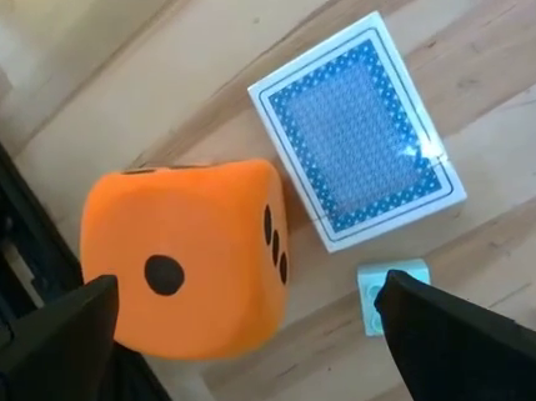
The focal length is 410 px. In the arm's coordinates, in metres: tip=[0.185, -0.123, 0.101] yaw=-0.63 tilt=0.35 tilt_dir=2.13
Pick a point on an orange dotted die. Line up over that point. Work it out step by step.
Orange dotted die: at (183, 259)
Going straight down, the gripper lands at: (300, 208)
Error right in the picture ≈ -0.036 m
Error up in the picture ≈ -0.007 m
Picture right, in the arm's axes = (cos(yaw), sin(yaw)) = (cos(-0.63), sin(-0.63)) = (0.808, -0.589)
Picture up, in the arm's axes = (-sin(yaw), cos(yaw)) = (0.589, 0.808)
Move = error right × picture right + error up × picture up = -0.036 × (0.808, -0.589) + (-0.007) × (0.589, 0.808) = (-0.033, 0.016) m
Goal = tip + move = (0.185, -0.123) + (-0.033, 0.016) = (0.152, -0.107) m
Length of the move = √((-0.033)² + 0.016²) = 0.037 m
Already lined up (within 0.02 m)? 0.037 ≥ 0.02, so no
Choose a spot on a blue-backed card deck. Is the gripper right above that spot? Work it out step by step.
Blue-backed card deck: at (359, 128)
Going straight down, the gripper lands at: (300, 208)
Error right in the picture ≈ 0.026 m
Error up in the picture ≈ 0.042 m
Picture right, in the arm's axes = (cos(yaw), sin(yaw)) = (cos(-0.63), sin(-0.63)) = (0.808, -0.589)
Picture up, in the arm's axes = (-sin(yaw), cos(yaw)) = (0.589, 0.808)
Move = error right × picture right + error up × picture up = 0.026 × (0.808, -0.589) + 0.042 × (0.589, 0.808) = (0.046, 0.019) m
Goal = tip + move = (0.185, -0.123) + (0.046, 0.019) = (0.231, -0.104) m
Length of the move = √(0.046² + 0.019²) = 0.050 m
Lined up (within 0.02 m)? 0.050 ≥ 0.02, so no
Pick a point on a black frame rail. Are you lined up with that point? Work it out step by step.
Black frame rail: at (30, 212)
Going straight down, the gripper lands at: (300, 208)
Error right in the picture ≈ -0.171 m
Error up in the picture ≈ -0.011 m
Picture right, in the arm's axes = (cos(yaw), sin(yaw)) = (cos(-0.63), sin(-0.63)) = (0.808, -0.589)
Picture up, in the arm's axes = (-sin(yaw), cos(yaw)) = (0.589, 0.808)
Move = error right × picture right + error up × picture up = -0.171 × (0.808, -0.589) + (-0.011) × (0.589, 0.808) = (-0.145, 0.092) m
Goal = tip + move = (0.185, -0.123) + (-0.145, 0.092) = (0.040, -0.031) m
Length of the move = √((-0.145)² + 0.092²) = 0.172 m
Lined up (within 0.02 m)? 0.172 ≥ 0.02, so no
